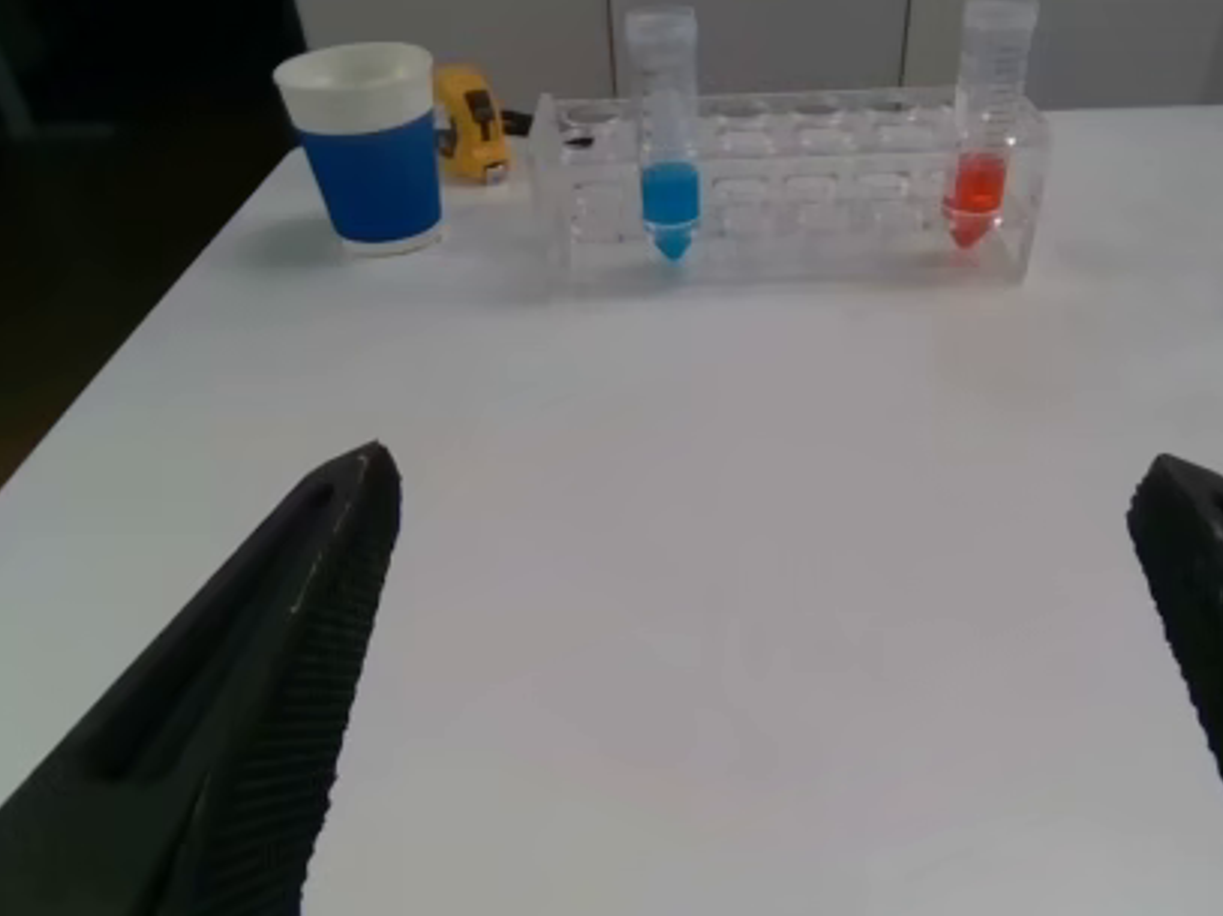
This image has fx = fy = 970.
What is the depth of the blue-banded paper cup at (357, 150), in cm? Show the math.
True span ≈ 10.7 cm
Edge pixels: (351, 47), (364, 253)
Span in the image = √((364 − 351)² + (253 − 47)²) = 206 px
Depth = focal length × true span / span in the image = 970 × 10.7 / 206 = 50.4 cm
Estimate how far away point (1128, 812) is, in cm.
24.7
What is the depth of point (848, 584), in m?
0.31
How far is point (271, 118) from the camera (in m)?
2.95
